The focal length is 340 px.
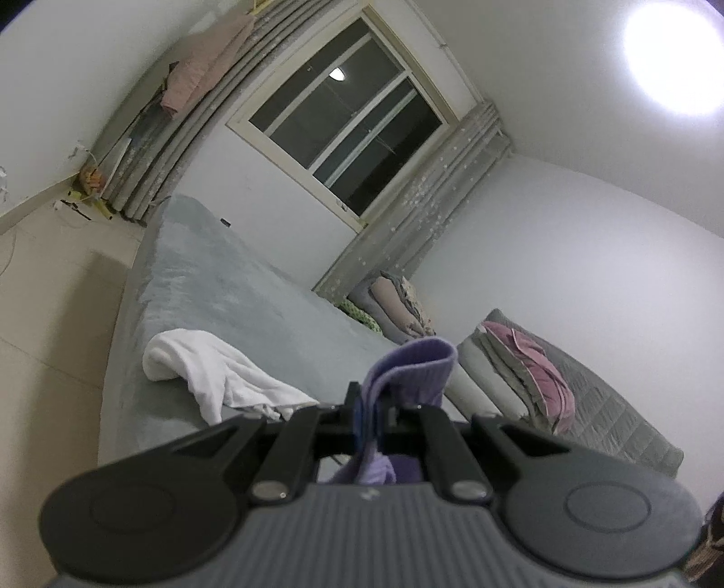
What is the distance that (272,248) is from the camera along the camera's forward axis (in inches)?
97.74

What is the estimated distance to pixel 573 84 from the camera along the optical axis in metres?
1.69

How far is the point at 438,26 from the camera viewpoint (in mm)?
2020

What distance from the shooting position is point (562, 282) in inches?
89.75

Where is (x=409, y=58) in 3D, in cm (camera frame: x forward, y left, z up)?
(221.8, -33.3, 209.8)

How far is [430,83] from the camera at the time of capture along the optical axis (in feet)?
7.89

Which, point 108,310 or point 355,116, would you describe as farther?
point 355,116

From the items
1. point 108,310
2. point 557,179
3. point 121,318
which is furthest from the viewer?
point 557,179

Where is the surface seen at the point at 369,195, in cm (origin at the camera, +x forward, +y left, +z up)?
(290.1, -0.2, 102.9)

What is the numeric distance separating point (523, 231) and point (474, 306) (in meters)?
0.81

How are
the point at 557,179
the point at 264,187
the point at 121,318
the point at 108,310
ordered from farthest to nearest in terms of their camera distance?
the point at 557,179 > the point at 264,187 > the point at 108,310 > the point at 121,318

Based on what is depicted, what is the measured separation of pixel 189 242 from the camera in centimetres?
75.7

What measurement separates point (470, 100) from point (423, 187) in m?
1.09

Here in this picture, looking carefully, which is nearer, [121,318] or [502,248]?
[121,318]

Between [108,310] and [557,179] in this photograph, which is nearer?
[108,310]

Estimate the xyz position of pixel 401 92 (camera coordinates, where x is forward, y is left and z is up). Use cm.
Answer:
(248.0, -27.7, 190.0)

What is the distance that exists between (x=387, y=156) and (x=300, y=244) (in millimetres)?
1115

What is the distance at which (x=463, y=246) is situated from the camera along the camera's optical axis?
9.860 feet

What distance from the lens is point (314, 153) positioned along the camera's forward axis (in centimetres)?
243.6

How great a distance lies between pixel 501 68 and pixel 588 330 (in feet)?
7.11

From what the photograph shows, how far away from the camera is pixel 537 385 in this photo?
4.808 ft

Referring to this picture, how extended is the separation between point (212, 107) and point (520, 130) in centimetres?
269.0

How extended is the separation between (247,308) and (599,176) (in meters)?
3.09
